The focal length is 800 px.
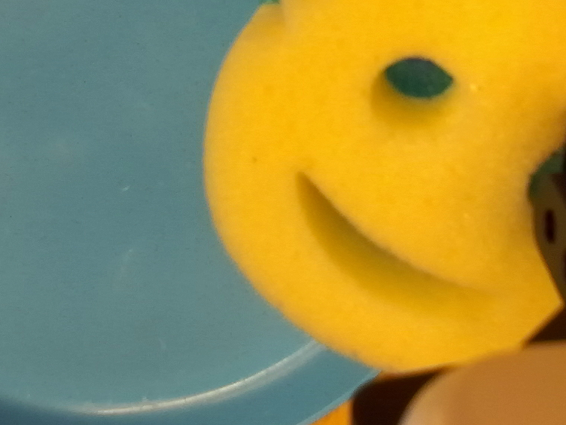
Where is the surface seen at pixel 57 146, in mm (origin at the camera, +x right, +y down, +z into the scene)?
(-72, -21, 256)

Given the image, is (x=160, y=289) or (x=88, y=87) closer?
(x=88, y=87)

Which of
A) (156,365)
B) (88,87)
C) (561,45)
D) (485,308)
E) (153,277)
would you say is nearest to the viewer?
(561,45)

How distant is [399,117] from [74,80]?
0.419 ft

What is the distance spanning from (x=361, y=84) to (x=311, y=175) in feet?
0.068

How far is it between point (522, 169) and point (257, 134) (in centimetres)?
5.0

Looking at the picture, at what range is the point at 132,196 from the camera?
0.264 metres

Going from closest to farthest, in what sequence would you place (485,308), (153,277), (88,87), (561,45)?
(561,45), (485,308), (88,87), (153,277)

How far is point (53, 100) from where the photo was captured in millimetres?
247

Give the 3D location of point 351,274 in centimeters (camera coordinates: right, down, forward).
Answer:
(1.4, 1.3, 16.4)

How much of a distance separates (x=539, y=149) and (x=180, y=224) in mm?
148

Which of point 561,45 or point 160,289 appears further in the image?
point 160,289

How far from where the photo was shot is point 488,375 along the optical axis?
77 millimetres

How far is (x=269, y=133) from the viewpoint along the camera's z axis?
5.92 inches

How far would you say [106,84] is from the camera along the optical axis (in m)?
0.244

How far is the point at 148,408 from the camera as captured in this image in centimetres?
30.7

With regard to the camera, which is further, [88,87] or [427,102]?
[88,87]

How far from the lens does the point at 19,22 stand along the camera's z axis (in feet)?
0.769

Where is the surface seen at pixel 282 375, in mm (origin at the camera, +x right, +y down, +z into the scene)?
(0, 59, 294)

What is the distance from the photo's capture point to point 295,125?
14.9 centimetres

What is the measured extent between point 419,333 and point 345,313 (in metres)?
0.016

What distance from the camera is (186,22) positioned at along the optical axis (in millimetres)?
232

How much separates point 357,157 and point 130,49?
0.112 m
